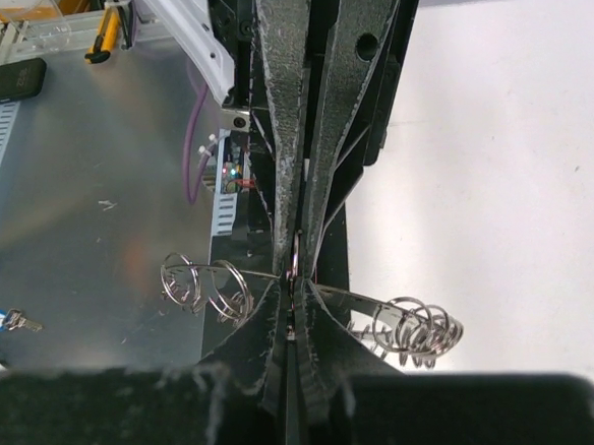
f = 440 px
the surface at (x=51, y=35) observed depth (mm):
751
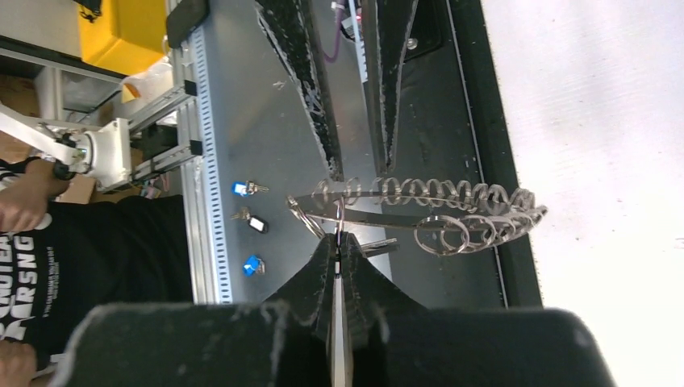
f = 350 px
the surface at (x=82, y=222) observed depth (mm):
821
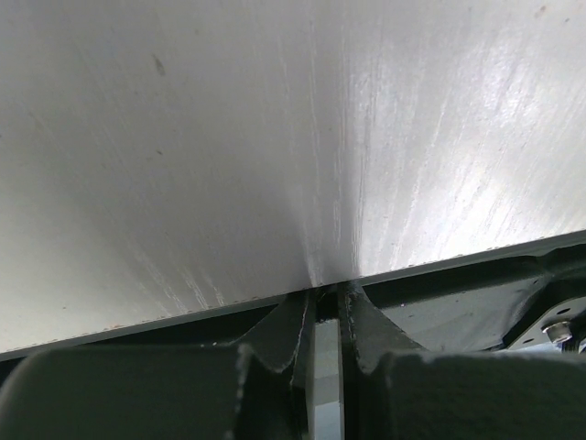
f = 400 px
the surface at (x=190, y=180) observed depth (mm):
70
